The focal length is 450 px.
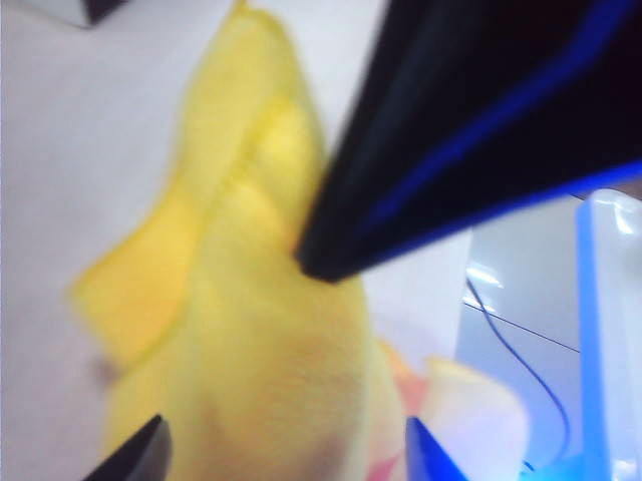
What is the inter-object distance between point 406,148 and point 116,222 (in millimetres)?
232

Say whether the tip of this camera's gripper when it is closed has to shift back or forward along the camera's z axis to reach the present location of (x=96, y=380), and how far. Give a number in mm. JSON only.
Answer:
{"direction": "forward", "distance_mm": 121}

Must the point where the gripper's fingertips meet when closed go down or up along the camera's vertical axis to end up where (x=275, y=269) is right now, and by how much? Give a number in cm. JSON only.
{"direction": "up", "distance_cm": 3.2}

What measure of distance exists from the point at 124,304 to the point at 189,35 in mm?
241

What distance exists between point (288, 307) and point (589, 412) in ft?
0.919

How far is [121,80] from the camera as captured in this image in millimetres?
320

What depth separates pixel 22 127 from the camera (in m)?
0.278

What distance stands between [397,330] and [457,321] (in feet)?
0.142

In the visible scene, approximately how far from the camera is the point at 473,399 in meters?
0.225

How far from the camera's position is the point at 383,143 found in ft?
0.247

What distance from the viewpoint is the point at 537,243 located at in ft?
4.611

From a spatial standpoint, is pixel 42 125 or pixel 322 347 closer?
pixel 322 347

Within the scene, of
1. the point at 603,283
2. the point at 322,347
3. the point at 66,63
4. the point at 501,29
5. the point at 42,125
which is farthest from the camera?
the point at 603,283

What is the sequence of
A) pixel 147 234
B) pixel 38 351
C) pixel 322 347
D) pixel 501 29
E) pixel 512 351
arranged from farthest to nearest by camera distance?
pixel 512 351 > pixel 147 234 > pixel 38 351 > pixel 322 347 > pixel 501 29

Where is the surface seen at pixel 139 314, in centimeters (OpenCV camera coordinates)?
(-9.2, 3.5, 22.2)

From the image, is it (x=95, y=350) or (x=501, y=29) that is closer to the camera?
(x=501, y=29)

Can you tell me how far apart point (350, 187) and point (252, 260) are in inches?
1.47

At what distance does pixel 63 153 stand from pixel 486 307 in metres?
1.143

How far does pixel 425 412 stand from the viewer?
0.722ft

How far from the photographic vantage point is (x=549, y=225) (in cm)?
146.1

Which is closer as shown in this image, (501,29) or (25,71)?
(501,29)

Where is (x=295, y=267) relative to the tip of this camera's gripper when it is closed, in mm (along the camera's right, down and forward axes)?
(2, -32, 7)

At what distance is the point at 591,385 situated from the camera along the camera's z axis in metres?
0.305

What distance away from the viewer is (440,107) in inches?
2.70

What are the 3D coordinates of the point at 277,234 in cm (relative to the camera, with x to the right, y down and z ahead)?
(-1.2, -0.2, 10.3)

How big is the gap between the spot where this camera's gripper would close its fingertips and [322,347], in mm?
20

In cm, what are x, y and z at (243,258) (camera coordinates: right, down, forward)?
(-2.0, 0.4, 10.7)
